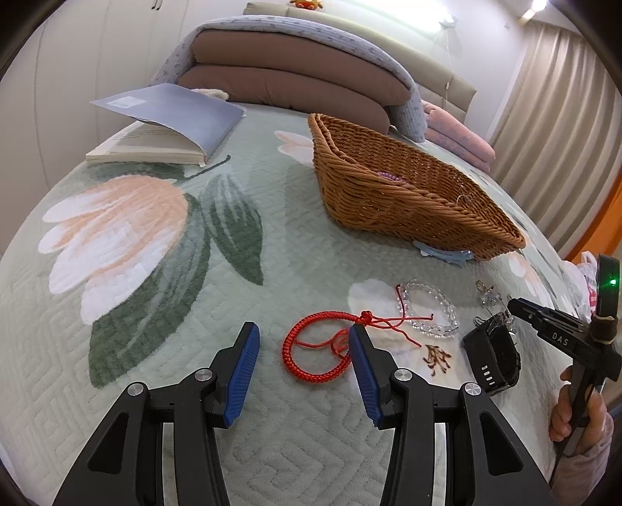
sensor-to-bed @ (136, 350) distance:
9.8 centimetres.
depth reading for the basket @ (404, 202):
16.3 centimetres.
depth to the black watch @ (491, 356):
12.5 centimetres.
depth of point (254, 365):
10.4 centimetres.
less depth (the blue hair clip @ (442, 254) vs point (464, 154)):
The blue hair clip @ (442, 254).
